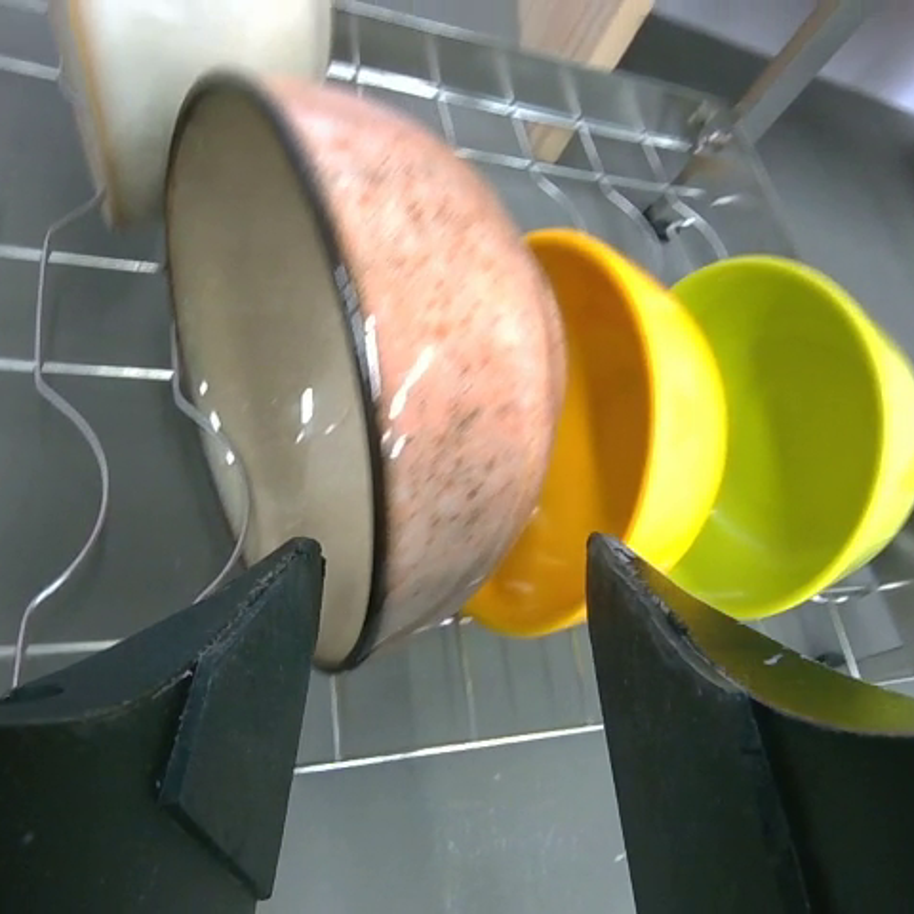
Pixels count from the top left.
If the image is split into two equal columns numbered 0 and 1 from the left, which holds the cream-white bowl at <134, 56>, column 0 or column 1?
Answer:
column 0
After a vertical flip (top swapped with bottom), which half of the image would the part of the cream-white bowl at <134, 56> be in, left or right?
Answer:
left
